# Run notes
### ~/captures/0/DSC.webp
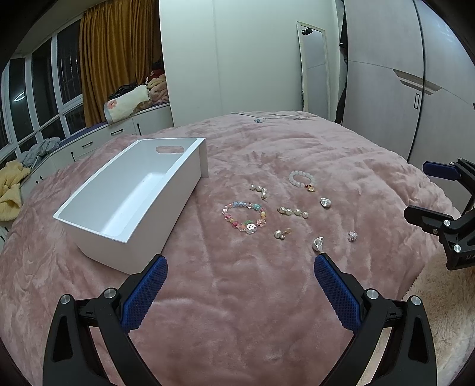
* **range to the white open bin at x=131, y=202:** 35.8cm
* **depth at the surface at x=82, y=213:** 23.2cm
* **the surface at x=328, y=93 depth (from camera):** 151.7cm
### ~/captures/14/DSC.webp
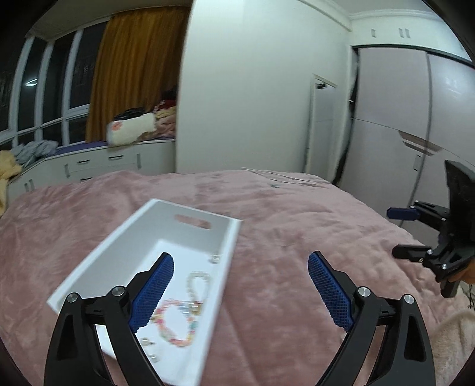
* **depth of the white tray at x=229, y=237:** 28.7cm
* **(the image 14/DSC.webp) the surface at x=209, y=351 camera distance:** 19.4cm
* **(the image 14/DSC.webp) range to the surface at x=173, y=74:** 152.4cm
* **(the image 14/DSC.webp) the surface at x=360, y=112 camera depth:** 147.8cm
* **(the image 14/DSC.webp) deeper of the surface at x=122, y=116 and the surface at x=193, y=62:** The surface at x=122, y=116
